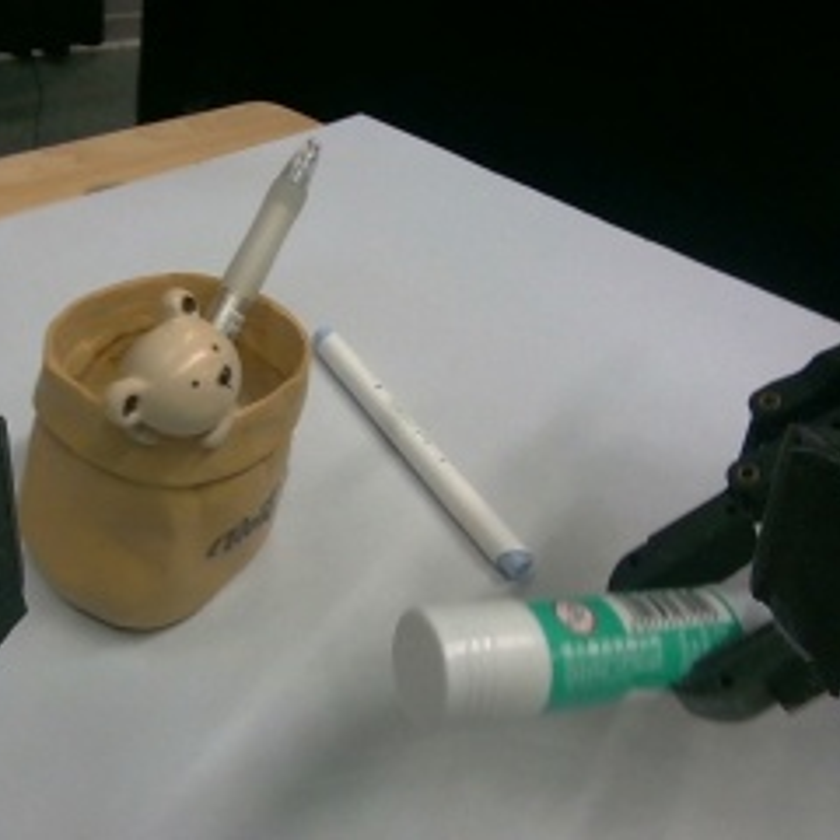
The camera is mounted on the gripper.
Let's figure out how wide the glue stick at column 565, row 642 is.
My estimate is 2.3 centimeters.
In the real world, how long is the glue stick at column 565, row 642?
Probably 8.0 centimeters.
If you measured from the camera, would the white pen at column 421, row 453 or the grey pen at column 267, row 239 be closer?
The grey pen is nearer the lens.
